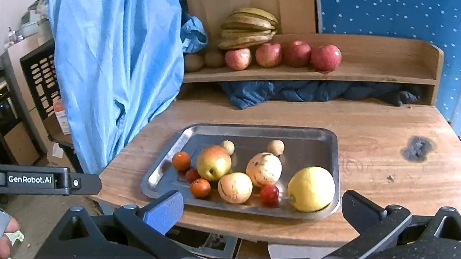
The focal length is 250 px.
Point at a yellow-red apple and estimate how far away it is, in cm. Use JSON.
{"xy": [214, 162], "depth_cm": 34.8}
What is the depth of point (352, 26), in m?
0.55
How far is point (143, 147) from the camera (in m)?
0.47
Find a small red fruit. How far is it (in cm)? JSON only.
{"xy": [269, 193], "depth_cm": 32.6}
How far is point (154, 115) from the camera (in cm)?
57.9
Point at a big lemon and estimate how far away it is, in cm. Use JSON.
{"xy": [311, 188], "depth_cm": 28.3}
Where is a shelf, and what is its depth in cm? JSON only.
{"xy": [384, 71], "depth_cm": 51.7}
